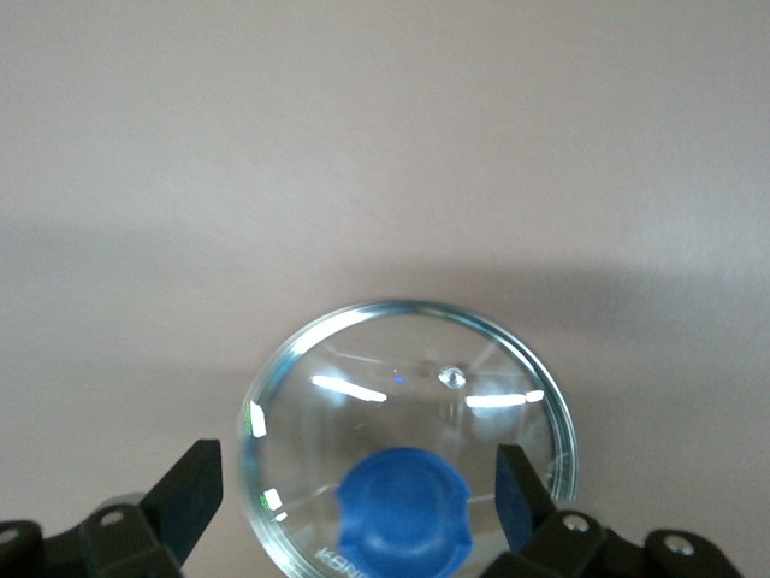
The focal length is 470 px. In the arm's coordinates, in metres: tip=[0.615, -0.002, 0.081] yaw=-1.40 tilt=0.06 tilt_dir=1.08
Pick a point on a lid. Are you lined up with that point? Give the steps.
Lid: pixel (378, 414)
Where the gripper would land: (376, 403)
Offset right in the image ≈ 0.001 m
Offset up in the image ≈ -0.006 m
Image right, in the arm's axes = (cos(yaw), sin(yaw)) = (cos(-1.40), sin(-1.40)) = (0.170, -0.985)
Image up, in the arm's axes = (-sin(yaw), cos(yaw)) = (0.985, 0.170)
Move = offset right × image right + offset up × image up = 0.001 × (0.170, -0.985) + (-0.006) × (0.985, 0.170) = (-0.006, -0.002) m
New position = tip + move = (0.615, -0.002) + (-0.006, -0.002) = (0.609, -0.004) m
Length of the move = √((-0.006)² + (-0.002)²) = 0.006 m
Lined up (within 0.02 m)? 0.006 < 0.02, so yes
